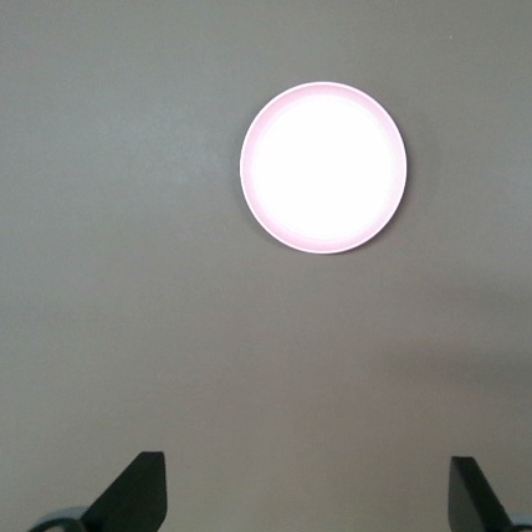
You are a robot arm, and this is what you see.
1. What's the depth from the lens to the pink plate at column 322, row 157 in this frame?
Approximately 58.5 cm
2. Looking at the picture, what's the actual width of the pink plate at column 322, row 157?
Approximately 19.7 cm
